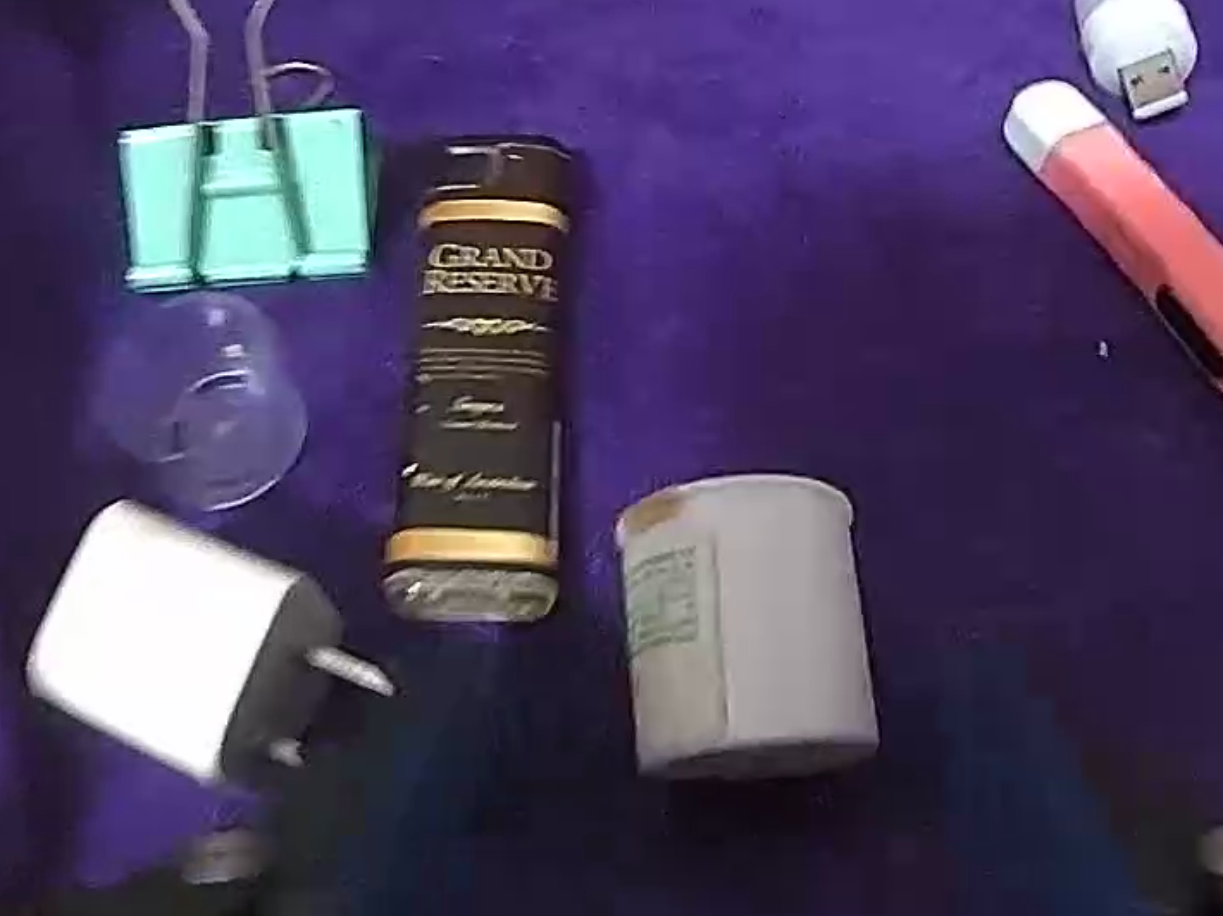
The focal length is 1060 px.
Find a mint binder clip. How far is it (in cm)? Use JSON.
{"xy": [242, 198], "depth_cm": 15.5}
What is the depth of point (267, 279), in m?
0.160
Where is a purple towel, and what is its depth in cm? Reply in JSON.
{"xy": [751, 11], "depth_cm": 20.5}
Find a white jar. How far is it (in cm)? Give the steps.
Location: (744, 632)
Endpoints: (626, 638), (862, 616)
Size in pixels = √((862 - 626)² + (638 - 616)²) = 237 px
Actual size ≈ 2.7 cm
Distance from the camera = focal length · actual size / size in pixels = 1060 · 2.7 / 237 = 12.1 cm
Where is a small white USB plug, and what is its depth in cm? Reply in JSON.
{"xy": [1127, 35], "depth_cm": 19.3}
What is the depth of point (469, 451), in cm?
14.1
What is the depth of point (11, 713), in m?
0.108
